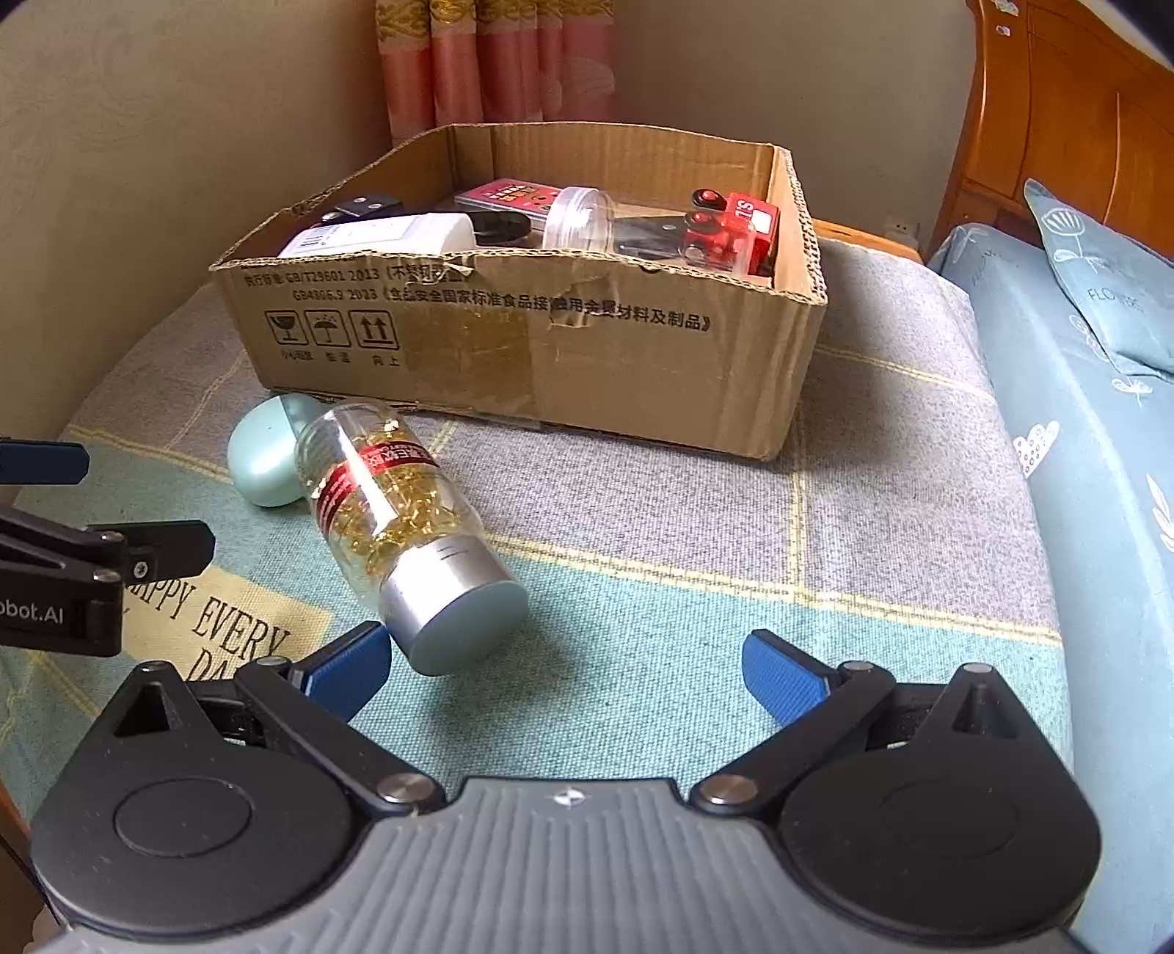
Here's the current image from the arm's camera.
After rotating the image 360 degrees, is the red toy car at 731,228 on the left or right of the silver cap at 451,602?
right

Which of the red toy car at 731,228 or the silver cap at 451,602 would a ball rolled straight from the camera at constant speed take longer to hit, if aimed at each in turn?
the red toy car

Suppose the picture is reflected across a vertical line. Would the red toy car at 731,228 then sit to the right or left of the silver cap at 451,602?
left

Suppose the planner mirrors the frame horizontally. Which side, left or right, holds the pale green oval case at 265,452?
right

